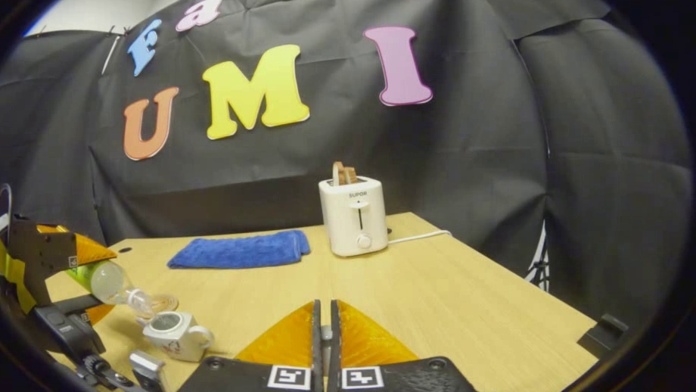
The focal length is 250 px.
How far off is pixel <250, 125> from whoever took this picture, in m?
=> 0.736
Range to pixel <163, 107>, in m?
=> 0.727
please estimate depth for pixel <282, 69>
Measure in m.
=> 0.697
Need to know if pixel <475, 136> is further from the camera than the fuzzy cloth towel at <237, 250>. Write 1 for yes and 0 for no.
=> 1
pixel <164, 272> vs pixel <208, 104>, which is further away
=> pixel <208, 104>
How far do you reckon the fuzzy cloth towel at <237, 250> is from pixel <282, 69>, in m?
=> 0.646
